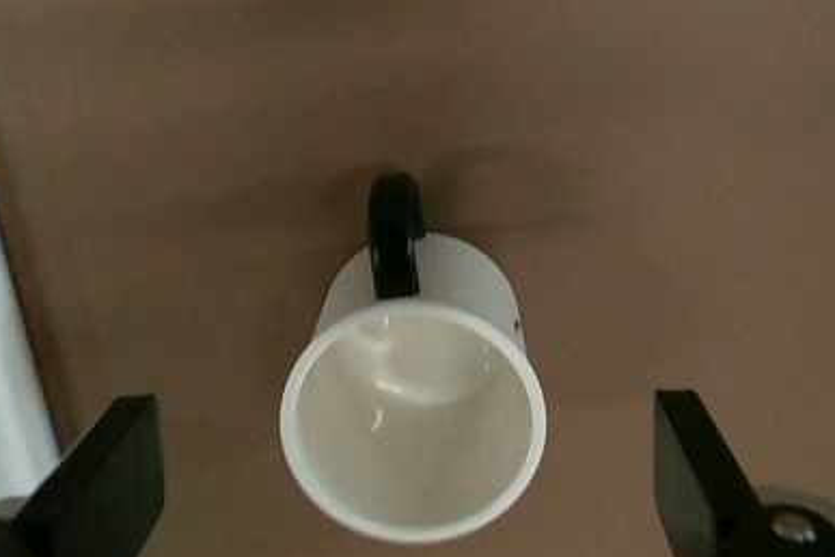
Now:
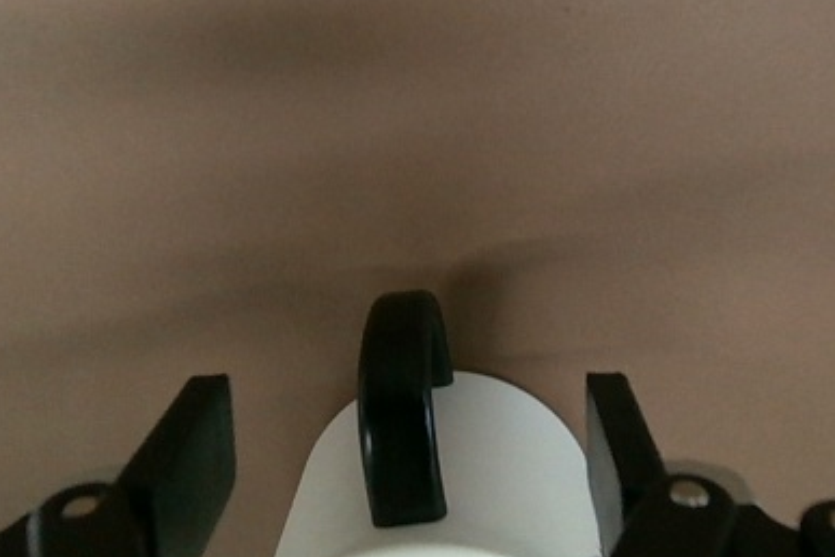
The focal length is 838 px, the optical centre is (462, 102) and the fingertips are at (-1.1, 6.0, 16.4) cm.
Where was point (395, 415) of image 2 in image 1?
[390, 240]
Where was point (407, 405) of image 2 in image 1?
[397, 233]
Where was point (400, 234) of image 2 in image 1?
[390, 141]
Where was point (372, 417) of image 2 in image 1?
[376, 240]
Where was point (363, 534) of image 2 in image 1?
[370, 302]
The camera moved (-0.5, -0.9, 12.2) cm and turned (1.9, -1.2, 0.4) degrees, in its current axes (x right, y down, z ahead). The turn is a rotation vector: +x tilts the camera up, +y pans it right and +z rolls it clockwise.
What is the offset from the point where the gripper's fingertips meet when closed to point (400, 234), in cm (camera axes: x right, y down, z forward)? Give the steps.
Same point in image 1: (390, 141)
Lens distortion: small
Corrected for the turn = (390, 141) rotated by (-1.9, 1.2, -0.4) degrees = (408, 169)
Disparity in y = 169 - 234 = -65 px
Pixels from centre = 169 - 102 = 67 px
Depth = (focal length * move down - pixels from centre * move ahead) / disparity = (838 * (-0.9) - 67 * 12.2) / (-65) = (-754.2 - 817.4) / (-65) = -1571.6 / (-65) = 24.2 cm
Right of the camera = (x - centre x) * depth / focal length = (400 - 462) * 24.2 / 838 = -1.8 cm
Down from the camera = (y - centre y) * depth / focal length = (234 - 102) * 24.2 / 838 = 3.8 cm
From the fingertips = (right, down, depth) - fingertips = (-1.8, 3.8, 24.2) - (-1.1, 6.0, 16.4) = (-0.7, -2.2, 7.8) cm
Between the fingers? no
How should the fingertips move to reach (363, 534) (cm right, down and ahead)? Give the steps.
Same point in image 1: (370, 302)
Lens distortion: small
Corrected for the turn = (370, 302) rotated by (-1.9, 1.2, -0.4) degrees = (389, 332)
Disparity in y = 332 - 534 = -202 px
Pixels from centre = 332 - 102 = 230 px
Depth = (focal length * move down - pixels from centre * move ahead) / disparity = (838 * (-0.9) - 230 * 12.2) / (-202) = (-754.2 - 2806) / (-202) = -3560.2 / (-202) = 17.6 cm
Right of the camera = (x - centre x) * depth / focal length = (363 - 462) * 17.6 / 838 = -2.1 cm
Down from the camera = (y - centre y) * depth / focal length = (534 - 102) * 17.6 / 838 = 9.1 cm
From the fingertips = (right, down, depth) - fingertips = (-2.1, 9.1, 17.6) - (-1.1, 6.0, 16.4) = (-1.0, 3.1, 1.2) cm
Between the fingers? no
